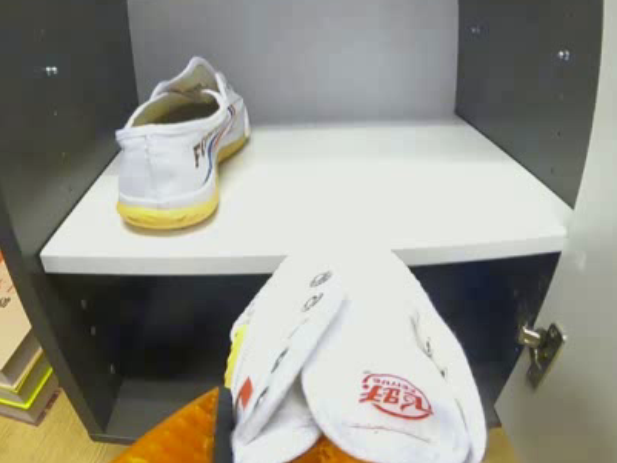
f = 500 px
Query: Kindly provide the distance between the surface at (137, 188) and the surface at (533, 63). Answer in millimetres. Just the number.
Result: 312
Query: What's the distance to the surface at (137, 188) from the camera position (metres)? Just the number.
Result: 0.298
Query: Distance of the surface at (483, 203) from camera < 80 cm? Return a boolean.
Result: True
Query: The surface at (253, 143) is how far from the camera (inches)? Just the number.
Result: 18.7
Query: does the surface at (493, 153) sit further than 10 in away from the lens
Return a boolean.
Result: True
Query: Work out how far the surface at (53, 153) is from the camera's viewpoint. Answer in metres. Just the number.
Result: 0.305
